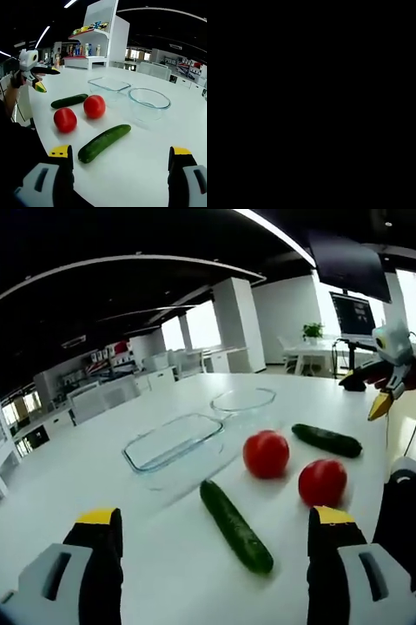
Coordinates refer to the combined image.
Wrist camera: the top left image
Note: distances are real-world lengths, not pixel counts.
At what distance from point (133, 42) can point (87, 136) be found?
7.146 metres

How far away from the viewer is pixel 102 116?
0.306 meters

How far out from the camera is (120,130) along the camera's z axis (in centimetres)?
21.5

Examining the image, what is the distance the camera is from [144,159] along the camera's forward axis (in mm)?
164

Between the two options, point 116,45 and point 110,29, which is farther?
point 116,45

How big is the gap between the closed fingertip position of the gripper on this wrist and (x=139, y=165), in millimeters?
93

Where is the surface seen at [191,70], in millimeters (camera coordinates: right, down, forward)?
(7054, -2827, 4490)

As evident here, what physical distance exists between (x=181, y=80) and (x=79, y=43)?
90.56 inches

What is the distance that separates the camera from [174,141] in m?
0.191

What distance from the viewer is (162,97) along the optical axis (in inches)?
12.46

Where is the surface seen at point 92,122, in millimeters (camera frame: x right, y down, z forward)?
(-36, 58, 281)

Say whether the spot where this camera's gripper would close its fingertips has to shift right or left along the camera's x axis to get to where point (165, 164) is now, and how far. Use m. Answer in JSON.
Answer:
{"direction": "right", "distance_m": 0.100}

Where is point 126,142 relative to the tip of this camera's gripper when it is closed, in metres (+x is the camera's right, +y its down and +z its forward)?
(0.019, 0.045, 0.088)

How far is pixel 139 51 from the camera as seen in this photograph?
5609 mm

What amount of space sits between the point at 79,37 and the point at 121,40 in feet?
7.417

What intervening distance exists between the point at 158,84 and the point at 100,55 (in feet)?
3.114

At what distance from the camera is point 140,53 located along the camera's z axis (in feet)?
18.522

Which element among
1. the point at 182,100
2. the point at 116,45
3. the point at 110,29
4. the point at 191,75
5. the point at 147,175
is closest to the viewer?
the point at 147,175

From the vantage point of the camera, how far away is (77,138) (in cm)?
22.3

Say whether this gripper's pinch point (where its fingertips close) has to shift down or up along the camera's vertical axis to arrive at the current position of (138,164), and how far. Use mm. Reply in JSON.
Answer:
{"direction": "down", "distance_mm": 79}

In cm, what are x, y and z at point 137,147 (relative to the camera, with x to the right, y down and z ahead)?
(8.1, 11.1, 19.5)

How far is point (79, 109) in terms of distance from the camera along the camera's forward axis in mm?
341

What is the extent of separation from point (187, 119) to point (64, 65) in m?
1.751

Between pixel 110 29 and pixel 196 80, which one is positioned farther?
pixel 196 80

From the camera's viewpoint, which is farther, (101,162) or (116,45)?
(116,45)

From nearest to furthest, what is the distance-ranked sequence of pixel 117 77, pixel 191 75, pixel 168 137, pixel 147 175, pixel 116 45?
pixel 147 175
pixel 168 137
pixel 117 77
pixel 116 45
pixel 191 75

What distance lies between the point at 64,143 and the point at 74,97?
0.653ft
